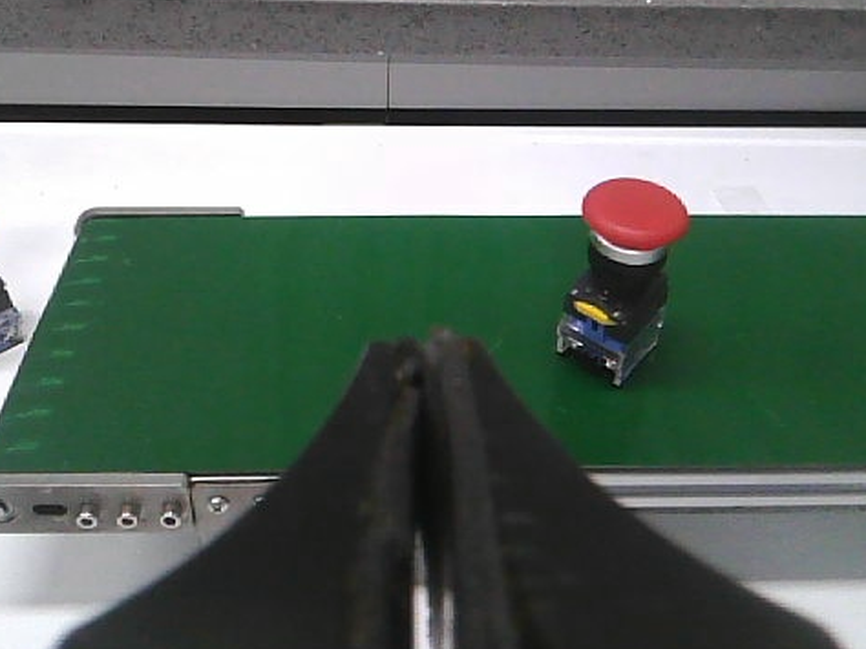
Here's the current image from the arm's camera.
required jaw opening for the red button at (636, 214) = 1.5 inches
